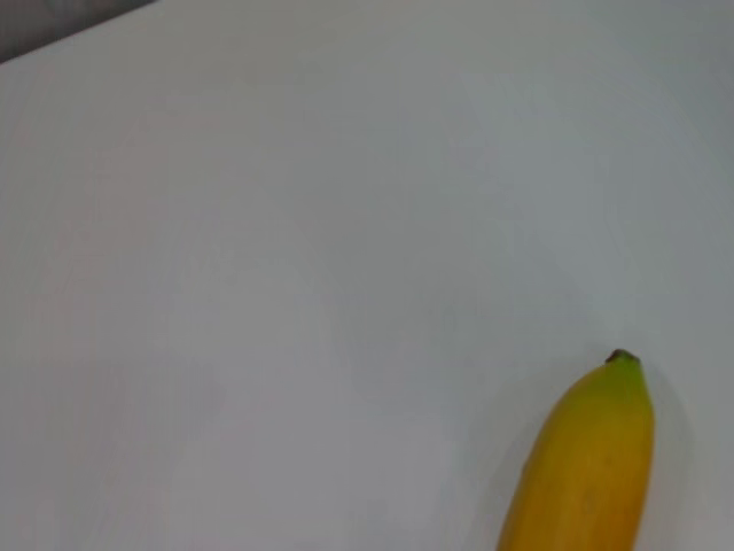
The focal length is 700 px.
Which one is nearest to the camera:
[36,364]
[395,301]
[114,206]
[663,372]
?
[663,372]

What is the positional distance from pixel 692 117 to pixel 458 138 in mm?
104

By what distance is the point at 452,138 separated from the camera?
1.129ft

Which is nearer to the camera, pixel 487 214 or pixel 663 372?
pixel 663 372

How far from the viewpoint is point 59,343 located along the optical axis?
13.37 inches

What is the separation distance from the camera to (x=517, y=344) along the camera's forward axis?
10.88 inches

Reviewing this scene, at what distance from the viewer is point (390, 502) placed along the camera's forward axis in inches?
10.09

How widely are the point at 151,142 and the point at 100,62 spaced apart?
0.315 feet

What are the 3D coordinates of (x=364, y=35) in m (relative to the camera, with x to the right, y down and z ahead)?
(0.003, -0.140, 0.402)

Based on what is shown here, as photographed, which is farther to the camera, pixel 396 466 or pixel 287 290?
pixel 287 290

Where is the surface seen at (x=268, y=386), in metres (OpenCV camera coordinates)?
(-0.038, 0.046, 0.295)

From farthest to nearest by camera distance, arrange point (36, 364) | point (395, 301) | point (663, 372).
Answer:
point (36, 364) > point (395, 301) > point (663, 372)

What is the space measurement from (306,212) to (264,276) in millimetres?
39

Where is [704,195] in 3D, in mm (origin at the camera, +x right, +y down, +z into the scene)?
(143, -34, 292)

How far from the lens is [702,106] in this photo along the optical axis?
0.316m

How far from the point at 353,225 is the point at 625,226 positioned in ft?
0.393

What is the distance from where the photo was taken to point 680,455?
240 mm

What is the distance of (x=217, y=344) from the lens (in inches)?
12.35

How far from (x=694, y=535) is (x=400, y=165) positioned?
0.201 metres

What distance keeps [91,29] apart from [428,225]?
304 mm

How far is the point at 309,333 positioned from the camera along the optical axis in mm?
304

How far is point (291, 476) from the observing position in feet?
0.889

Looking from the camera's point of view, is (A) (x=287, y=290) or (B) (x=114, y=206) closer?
(A) (x=287, y=290)
